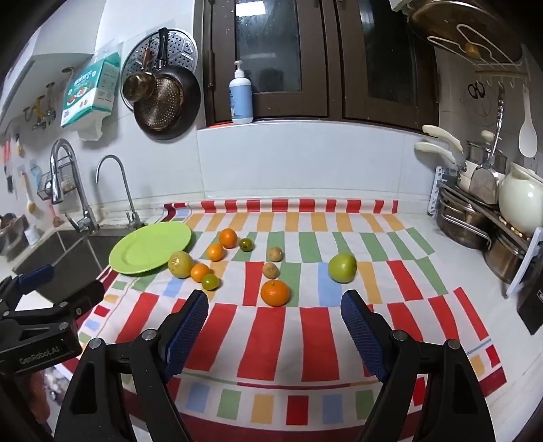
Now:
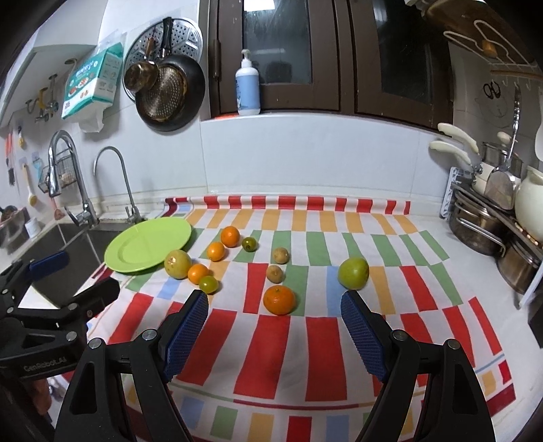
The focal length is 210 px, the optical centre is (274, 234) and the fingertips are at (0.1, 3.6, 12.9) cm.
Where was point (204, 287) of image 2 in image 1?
[206, 285]
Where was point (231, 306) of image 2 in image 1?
[232, 300]
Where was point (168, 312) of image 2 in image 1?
[171, 310]
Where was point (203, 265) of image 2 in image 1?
[204, 265]
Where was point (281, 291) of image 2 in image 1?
[276, 285]
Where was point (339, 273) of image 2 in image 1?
[329, 268]
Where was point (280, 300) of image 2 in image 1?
[275, 293]
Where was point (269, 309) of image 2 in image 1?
[266, 302]
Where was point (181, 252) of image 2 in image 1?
[184, 253]
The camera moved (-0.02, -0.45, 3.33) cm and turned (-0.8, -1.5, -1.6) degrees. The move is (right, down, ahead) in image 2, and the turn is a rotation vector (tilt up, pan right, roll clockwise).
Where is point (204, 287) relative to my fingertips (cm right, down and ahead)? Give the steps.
Match in image 1: (206, 285)
Lens distortion: small
Without the rotation = (206, 285) rotated by (0.8, 1.5, 1.6) degrees = (211, 280)
Disparity in x = 211 - 204 = 7 px, too small to triangulate
Estimated depth ≈ 29.4 cm
Right of the camera ≈ -10.5 cm
Down from the camera ≈ 8.0 cm
From the fingertips = (right, down, depth) - fingertips = (-10.5, 8.0, 29.4) - (0.1, 3.6, 12.9) = (-10.6, 4.4, 16.5) cm
Between the fingers? no
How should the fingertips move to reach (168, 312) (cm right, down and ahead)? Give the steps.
Match in image 1: (171, 310)
Lens distortion: too large to triangulate
Estimated depth ≈ 26.6 cm
Right of the camera ≈ -15.7 cm
Down from the camera ≈ 11.6 cm
From the fingertips = (right, down, depth) - fingertips = (-15.7, 11.6, 26.6) - (0.1, 3.6, 12.9) = (-15.8, 8.0, 13.7) cm
Between the fingers? no
